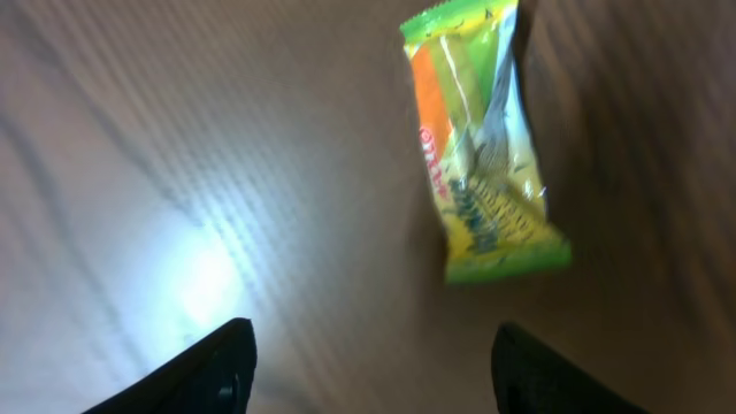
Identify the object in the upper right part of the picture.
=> It is a small, shiny packet in green, yellow and orange.
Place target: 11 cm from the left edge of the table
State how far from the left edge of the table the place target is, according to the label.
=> 11 cm
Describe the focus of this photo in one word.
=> Blurry
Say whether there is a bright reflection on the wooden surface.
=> Yes, there is a bright reflection on the wood.
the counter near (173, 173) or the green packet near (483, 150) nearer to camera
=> the green packet
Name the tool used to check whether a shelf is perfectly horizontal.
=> A spirit level
